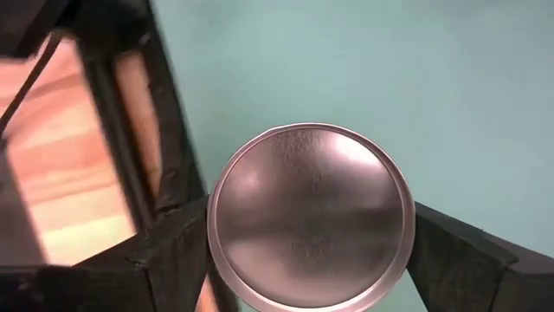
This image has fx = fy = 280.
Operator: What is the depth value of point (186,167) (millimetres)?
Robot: 232mm.
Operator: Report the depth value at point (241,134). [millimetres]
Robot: 261mm.
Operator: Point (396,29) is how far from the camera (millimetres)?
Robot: 244mm.
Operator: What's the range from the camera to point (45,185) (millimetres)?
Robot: 276mm.
